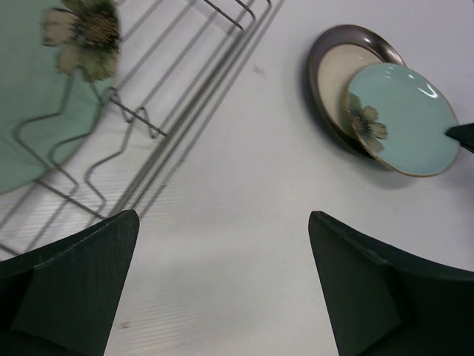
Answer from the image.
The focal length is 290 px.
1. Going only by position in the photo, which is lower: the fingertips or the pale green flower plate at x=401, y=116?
In the photo, the fingertips appear lower than the pale green flower plate at x=401, y=116.
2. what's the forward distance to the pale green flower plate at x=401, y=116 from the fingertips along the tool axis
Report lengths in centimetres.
Close to 28.7 cm.
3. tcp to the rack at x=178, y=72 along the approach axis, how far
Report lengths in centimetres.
About 24.9 cm along the axis.
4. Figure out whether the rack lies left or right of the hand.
Looks like left.
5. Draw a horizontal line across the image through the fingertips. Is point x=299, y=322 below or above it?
In the image, point x=299, y=322 is below the fingertips.
